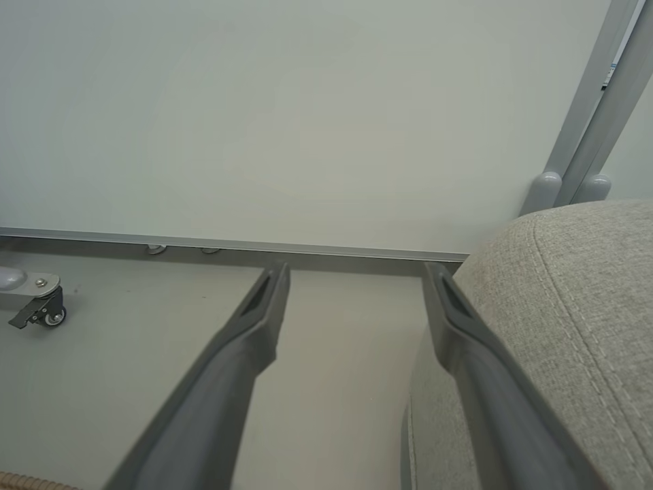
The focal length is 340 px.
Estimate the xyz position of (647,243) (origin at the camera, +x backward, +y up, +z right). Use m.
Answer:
(-0.159, 0.001, 0.166)

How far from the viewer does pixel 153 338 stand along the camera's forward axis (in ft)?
1.713

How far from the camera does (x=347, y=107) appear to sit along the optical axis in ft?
1.372

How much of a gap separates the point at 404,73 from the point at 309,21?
0.122 m

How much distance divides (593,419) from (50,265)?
828 mm

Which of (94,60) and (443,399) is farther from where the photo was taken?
(94,60)

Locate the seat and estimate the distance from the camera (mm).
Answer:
[622, 327], 132 mm

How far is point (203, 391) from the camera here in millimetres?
69

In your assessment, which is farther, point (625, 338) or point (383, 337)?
point (383, 337)

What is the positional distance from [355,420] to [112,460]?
0.291 m

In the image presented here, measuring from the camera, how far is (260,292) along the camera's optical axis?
0.098 meters

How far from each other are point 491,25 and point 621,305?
34.1 cm

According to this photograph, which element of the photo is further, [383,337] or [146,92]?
[383,337]

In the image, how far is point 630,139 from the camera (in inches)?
15.64

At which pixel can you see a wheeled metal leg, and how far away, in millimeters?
(38, 309), 503 millimeters

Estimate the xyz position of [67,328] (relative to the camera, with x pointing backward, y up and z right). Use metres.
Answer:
(-0.539, -0.133, -0.412)

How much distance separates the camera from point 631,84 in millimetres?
362

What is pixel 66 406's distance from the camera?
44.3cm

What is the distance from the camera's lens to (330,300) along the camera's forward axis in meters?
0.569
